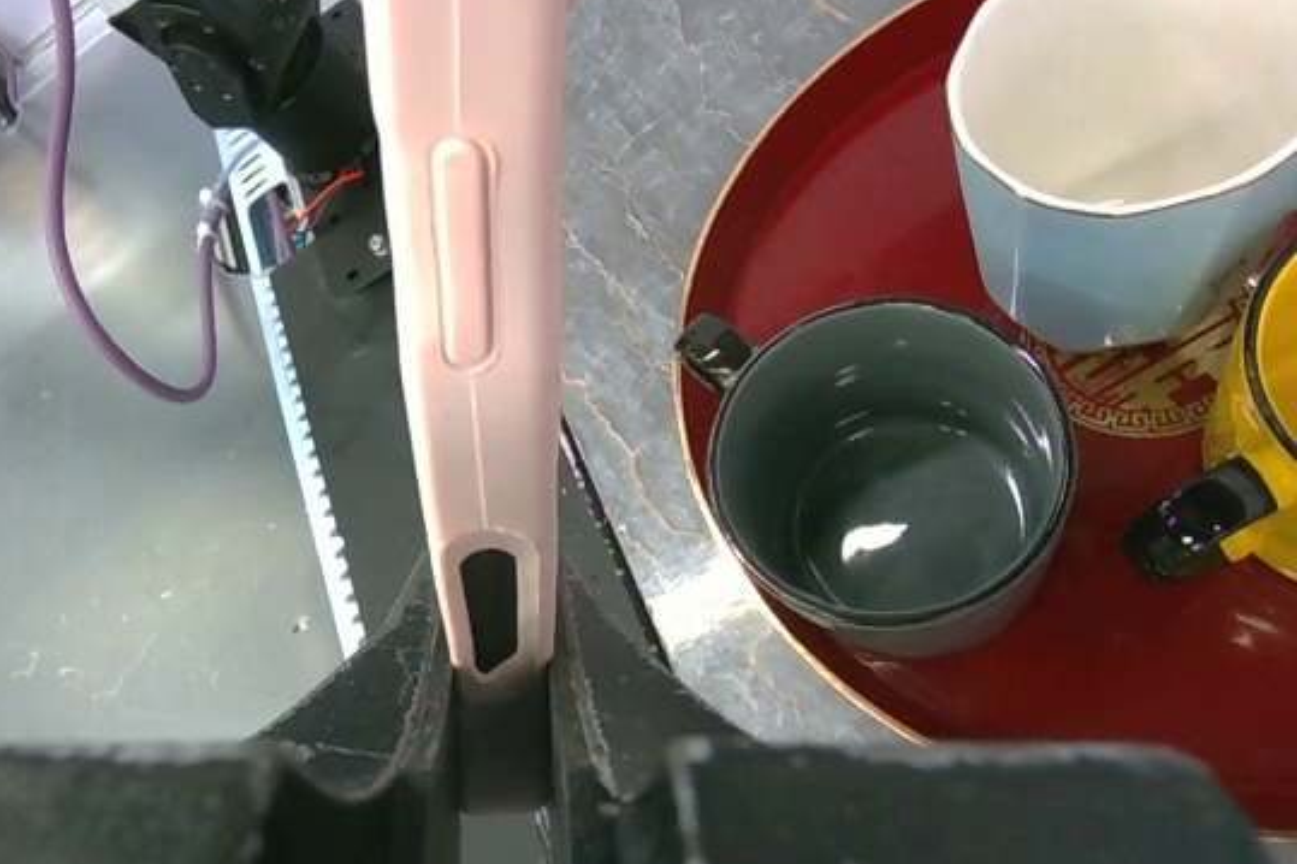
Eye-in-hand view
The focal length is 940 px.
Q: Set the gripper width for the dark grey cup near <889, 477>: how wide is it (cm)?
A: 9.1 centimeters wide.
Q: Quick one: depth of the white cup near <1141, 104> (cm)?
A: Around 23.4 centimeters.
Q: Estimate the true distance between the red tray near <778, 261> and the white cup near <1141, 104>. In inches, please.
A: About 5.7 inches apart.
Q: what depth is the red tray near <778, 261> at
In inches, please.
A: Roughly 14.4 inches from the viewpoint.
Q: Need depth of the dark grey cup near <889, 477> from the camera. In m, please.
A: Roughly 0.314 meters.
